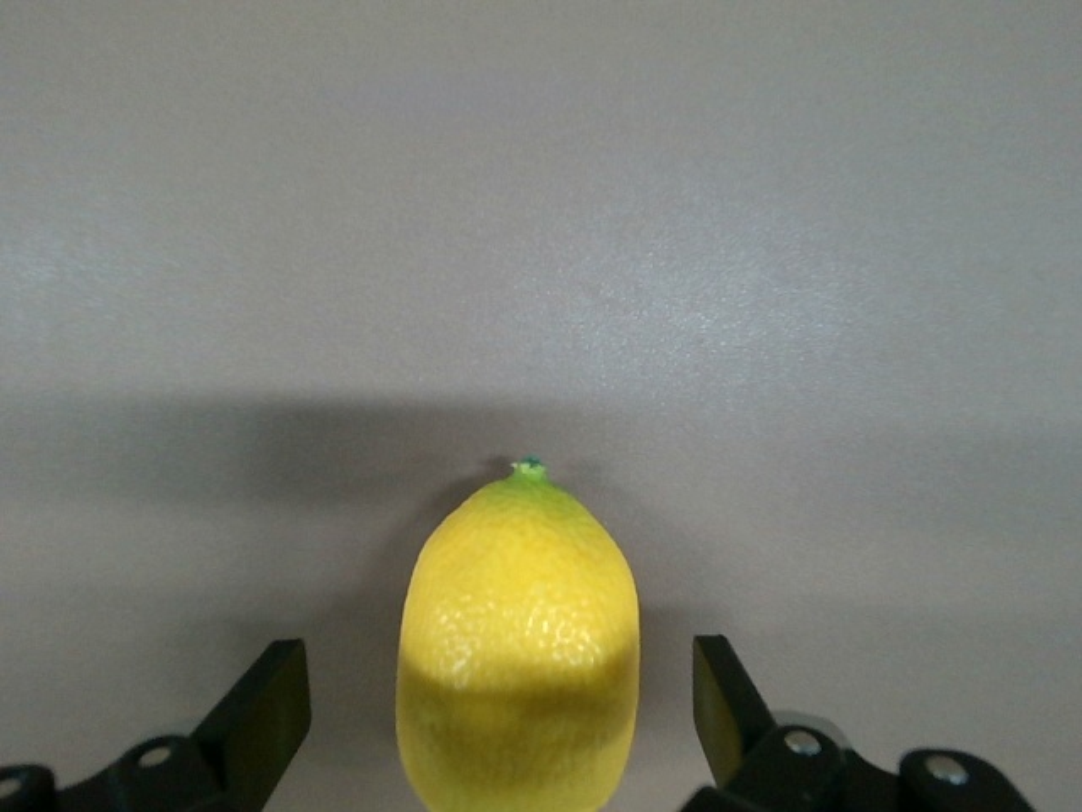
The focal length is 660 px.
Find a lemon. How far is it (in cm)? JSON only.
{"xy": [516, 697], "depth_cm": 13.0}
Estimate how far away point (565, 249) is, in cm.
18.5
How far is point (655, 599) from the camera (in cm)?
19.1
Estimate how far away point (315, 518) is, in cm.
18.9
